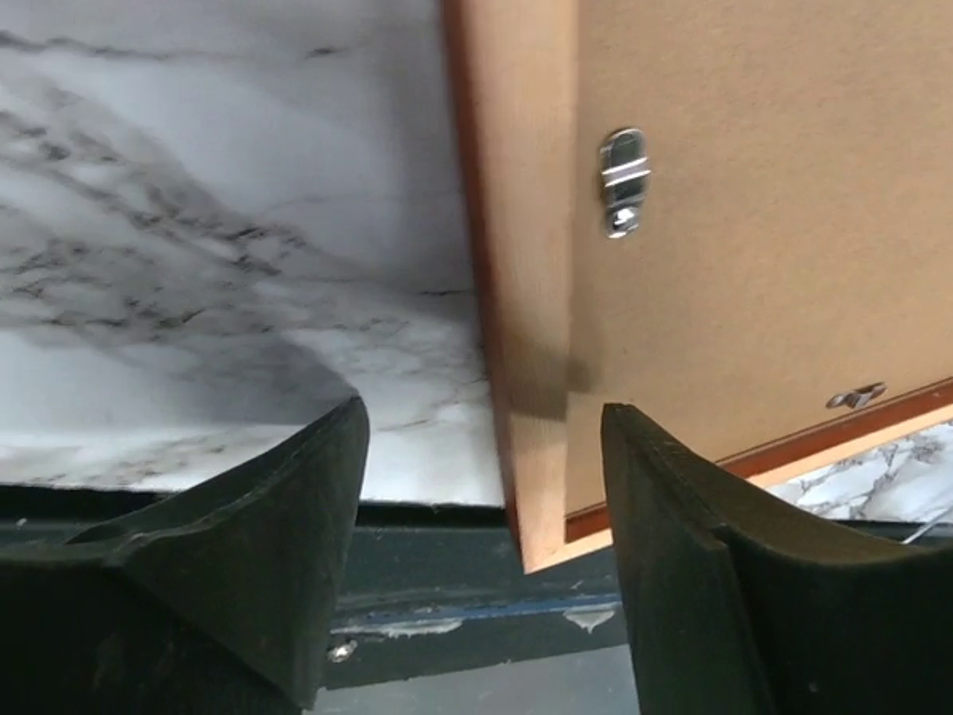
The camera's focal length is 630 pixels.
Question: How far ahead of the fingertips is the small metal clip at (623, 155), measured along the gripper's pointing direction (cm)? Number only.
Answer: 1.5

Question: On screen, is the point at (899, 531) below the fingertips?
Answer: yes

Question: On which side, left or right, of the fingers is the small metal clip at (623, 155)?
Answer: right

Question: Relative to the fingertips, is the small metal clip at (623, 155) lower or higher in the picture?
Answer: higher

